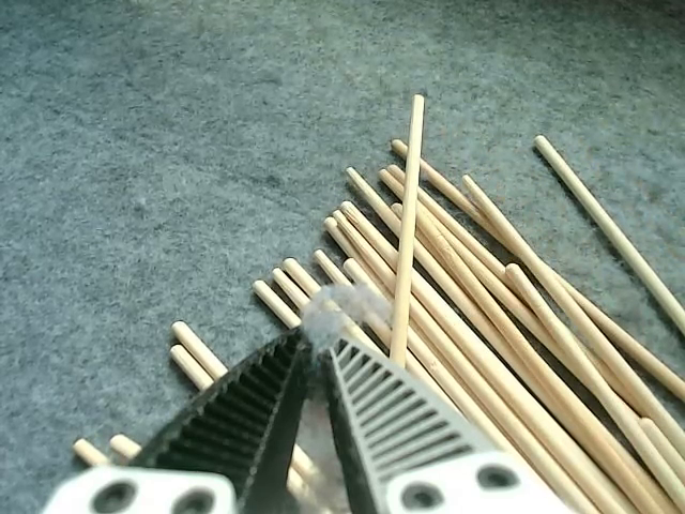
Prompt: Is the spot at pixel (52, 54) at less than 40 centimetres from the camera? Return a boolean.
Response: True

Prompt: Is the spot at pixel (325, 192) at less than 42 centimetres from the camera? Return a boolean.
Response: True

Prompt: Is the spot at pixel (369, 108) at less than 10 centimetres from the camera? Return a boolean.
Response: False

Prompt: Is the spot at pixel (141, 254) at less than 40 centimetres from the camera? Return a boolean.
Response: True

Prompt: Is the spot at pixel (321, 85) at less than 20 centimetres from the camera? Return a boolean.
Response: False

Prompt: Is the spot at pixel (439, 247) at less than 9 centimetres from the camera? Return a boolean.
Response: False

